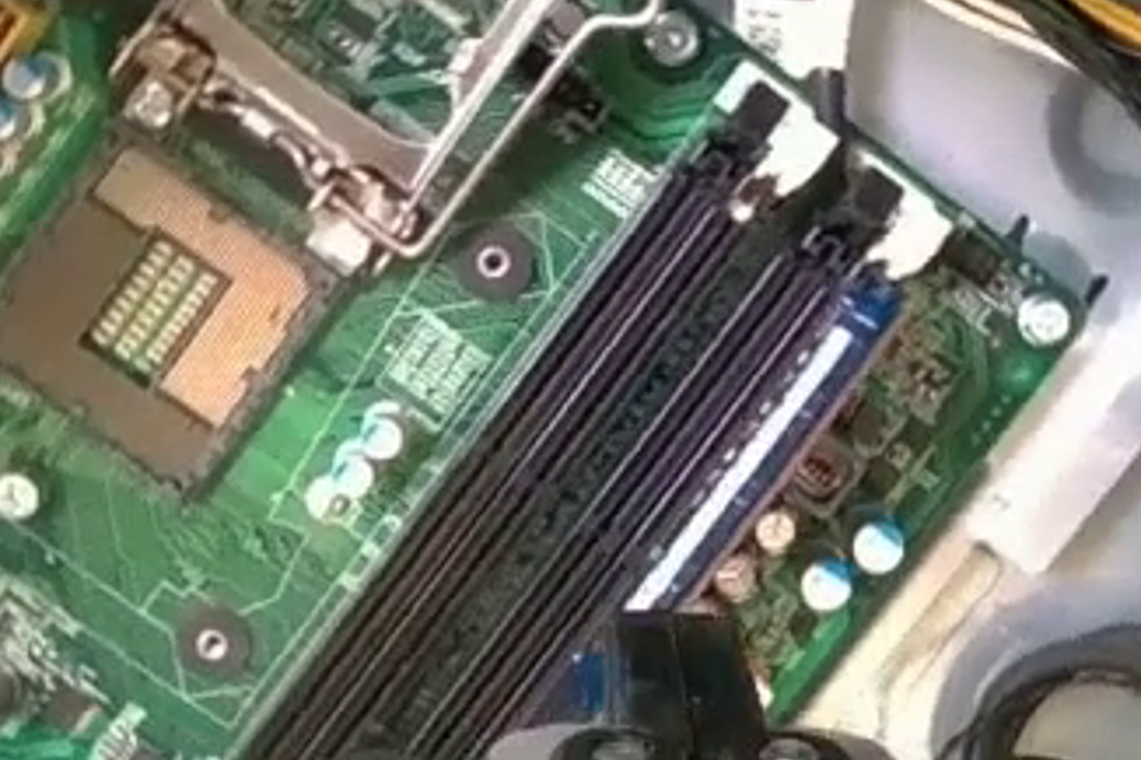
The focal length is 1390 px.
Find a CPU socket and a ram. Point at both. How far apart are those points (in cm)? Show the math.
CPU socket: at (173, 302), depth ≈ 21.0 cm
Ram: at (768, 422), depth ≈ 19.4 cm
Offset across the image ≈ 9.0 cm
Depth offset = 21.0 - 19.4 = 1.6 cm
Distance = √(offset across the image² + depth offset²) = √(9.0² + 1.6²) = 9.1 cm
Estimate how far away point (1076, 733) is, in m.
0.239
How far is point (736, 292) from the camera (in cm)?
20.7
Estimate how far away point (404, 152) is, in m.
0.200
